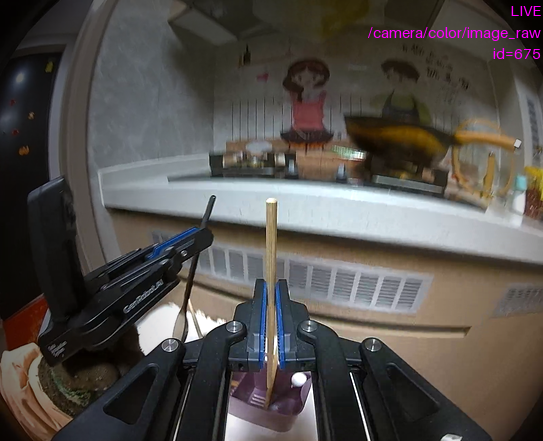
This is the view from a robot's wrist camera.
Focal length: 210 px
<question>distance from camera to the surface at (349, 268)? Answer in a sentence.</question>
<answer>As far as I can tell, the surface at (349, 268) is 29.4 cm from the camera.</answer>
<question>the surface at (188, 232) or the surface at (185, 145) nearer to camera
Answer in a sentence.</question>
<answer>Comparing the surface at (188, 232) with the surface at (185, 145), the nearer to the camera is the surface at (188, 232).</answer>
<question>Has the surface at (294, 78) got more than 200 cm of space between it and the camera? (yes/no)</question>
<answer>no</answer>
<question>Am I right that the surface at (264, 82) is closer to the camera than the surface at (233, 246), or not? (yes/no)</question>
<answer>no</answer>
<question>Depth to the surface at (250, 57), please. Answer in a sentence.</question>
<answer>Seen from the camera, the surface at (250, 57) lies at a depth of 71.9 cm.</answer>
